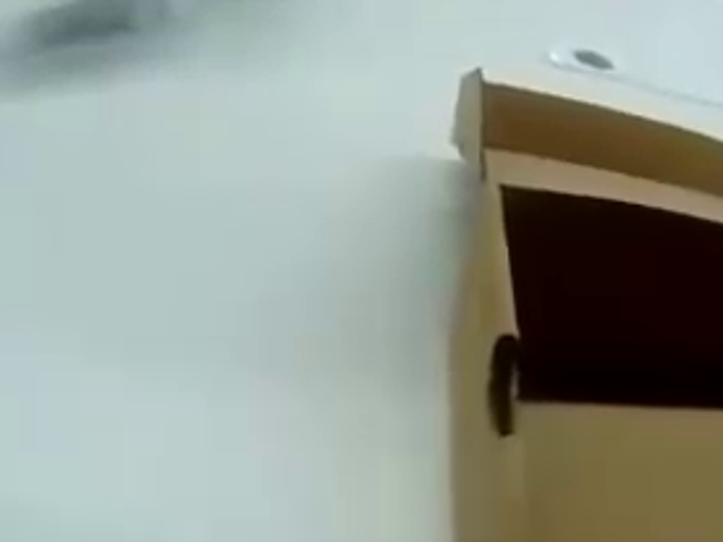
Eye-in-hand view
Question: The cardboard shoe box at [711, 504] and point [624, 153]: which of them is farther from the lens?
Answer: Point [624, 153].

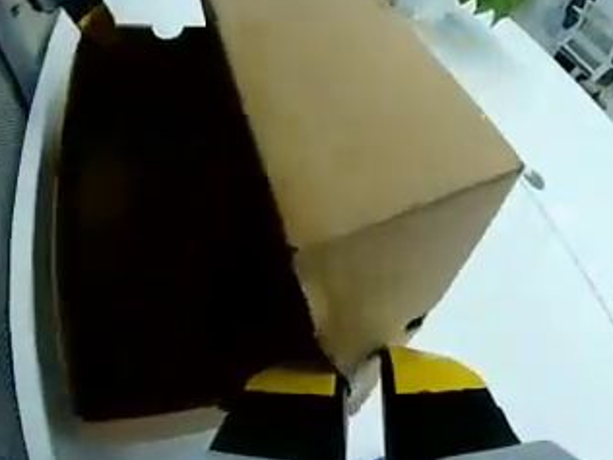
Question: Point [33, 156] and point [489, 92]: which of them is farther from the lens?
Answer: Point [489, 92].

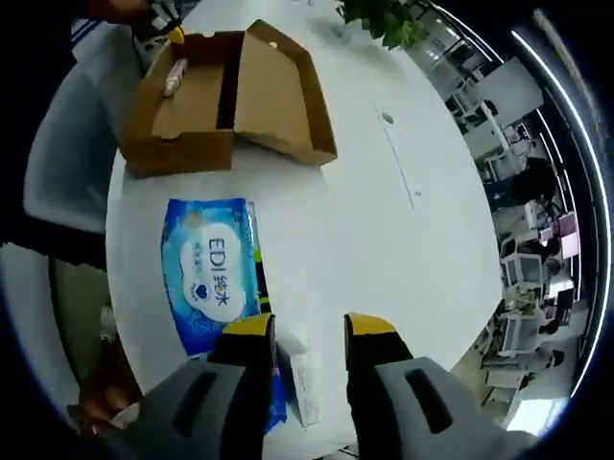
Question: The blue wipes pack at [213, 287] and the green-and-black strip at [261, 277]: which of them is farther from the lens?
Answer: The green-and-black strip.

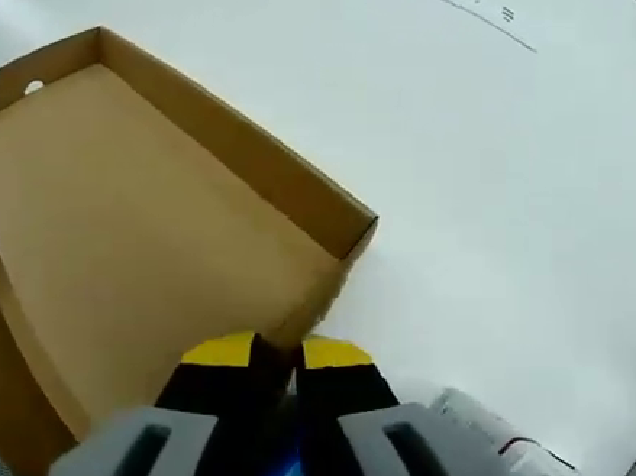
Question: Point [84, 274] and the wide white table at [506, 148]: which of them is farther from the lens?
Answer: The wide white table at [506, 148].

